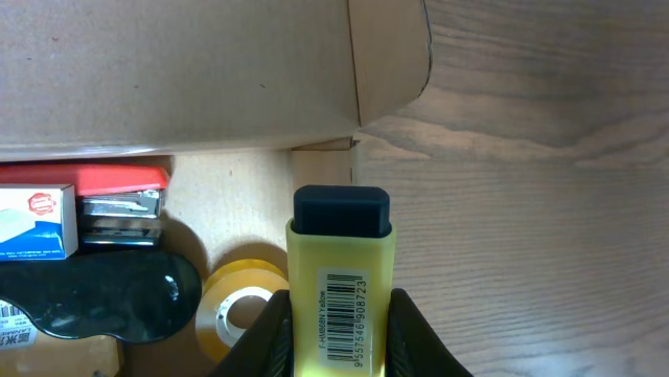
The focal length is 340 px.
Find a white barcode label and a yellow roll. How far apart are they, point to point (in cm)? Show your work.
White barcode label: at (345, 352), depth: about 8.4 cm
Yellow roll: at (237, 282), depth: about 18.1 cm
Offset across the image: about 5.6 cm
Depth offset = 18.1 - 8.4 = 9.7 cm
Total distance = sqrt(offset across the image^2 + depth offset^2) = sqrt(5.6^2 + 9.7^2) = 11.2 cm
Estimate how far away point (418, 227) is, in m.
0.235
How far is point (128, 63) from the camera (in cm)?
8.8
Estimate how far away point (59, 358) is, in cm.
15.9
